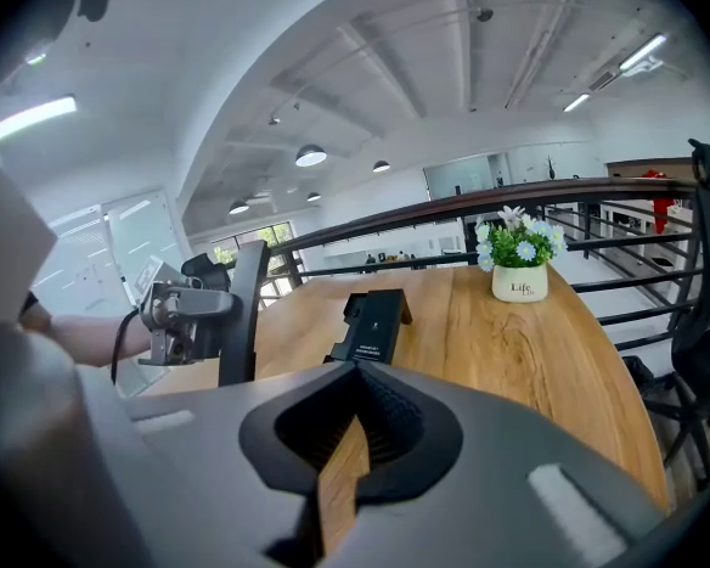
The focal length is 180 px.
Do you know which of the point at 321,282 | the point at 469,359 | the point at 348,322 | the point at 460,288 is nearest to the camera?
the point at 469,359

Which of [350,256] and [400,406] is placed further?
[350,256]

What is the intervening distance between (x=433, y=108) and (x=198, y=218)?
6540 millimetres

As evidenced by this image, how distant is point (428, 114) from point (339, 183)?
3429 mm

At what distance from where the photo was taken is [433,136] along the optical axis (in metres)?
3.91

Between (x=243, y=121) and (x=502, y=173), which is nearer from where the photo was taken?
(x=243, y=121)

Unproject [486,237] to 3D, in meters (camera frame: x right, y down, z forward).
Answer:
(0.257, -0.087, 0.304)

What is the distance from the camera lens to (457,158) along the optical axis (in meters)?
4.25

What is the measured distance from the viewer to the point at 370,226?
781 mm

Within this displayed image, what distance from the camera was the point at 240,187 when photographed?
4.26 metres

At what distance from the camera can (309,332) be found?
1.590 ft

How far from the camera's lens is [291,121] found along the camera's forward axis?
277.5cm

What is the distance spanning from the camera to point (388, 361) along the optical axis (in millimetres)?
259

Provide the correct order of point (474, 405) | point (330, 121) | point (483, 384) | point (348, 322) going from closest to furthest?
point (474, 405)
point (483, 384)
point (348, 322)
point (330, 121)

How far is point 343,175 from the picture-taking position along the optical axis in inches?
213.46

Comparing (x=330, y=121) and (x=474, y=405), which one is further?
(x=330, y=121)

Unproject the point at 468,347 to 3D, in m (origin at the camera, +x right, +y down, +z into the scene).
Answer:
(0.193, 0.110, 0.278)

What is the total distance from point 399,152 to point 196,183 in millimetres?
5126

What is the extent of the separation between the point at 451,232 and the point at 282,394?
548.6 centimetres

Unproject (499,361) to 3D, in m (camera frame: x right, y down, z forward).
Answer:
(0.218, 0.122, 0.227)

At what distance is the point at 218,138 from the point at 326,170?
4621 millimetres

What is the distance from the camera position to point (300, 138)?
11.477 feet

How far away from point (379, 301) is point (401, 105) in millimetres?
4984
